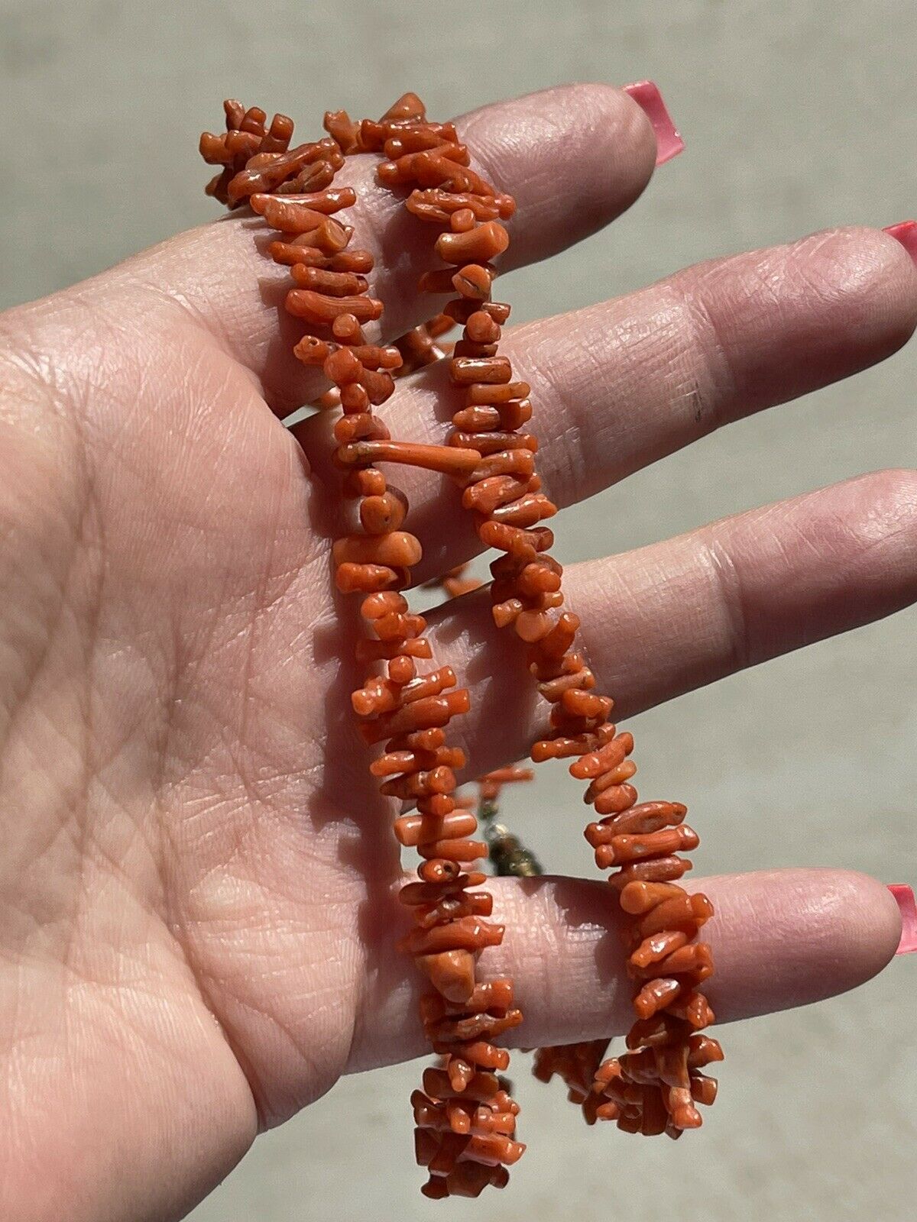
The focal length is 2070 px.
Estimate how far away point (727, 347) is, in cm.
27.6
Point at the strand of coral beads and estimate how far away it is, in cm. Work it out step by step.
Location: (391, 644)
Opposite edges: (281, 116), (494, 1179)
Size in the image = sqrt((494 - 281)^2 + (1179 - 116)^2) = 1084 px
True size ≈ 13.5 cm
Depth = focal length * true size / size in the image = 2070 * 13.5 / 1084 = 25.8 cm
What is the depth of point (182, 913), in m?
0.257
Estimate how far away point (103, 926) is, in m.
0.251
